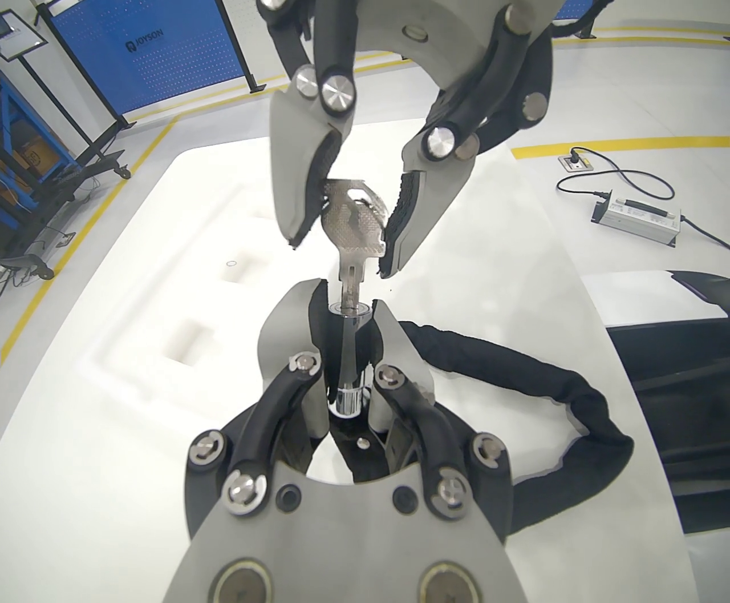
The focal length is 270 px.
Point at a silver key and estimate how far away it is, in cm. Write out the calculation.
Location: (353, 216)
Endpoints: (349, 315), (355, 180)
Apparent size = sqrt((355 - 349)^2 + (315 - 180)^2) = 135 px
Real size: about 5.0 cm
Distance from the camera = focal length * real size / apparent size = 270 * 5.0 / 135 = 10.0 cm
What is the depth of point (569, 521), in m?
0.162
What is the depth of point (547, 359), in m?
0.221
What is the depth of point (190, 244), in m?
0.311
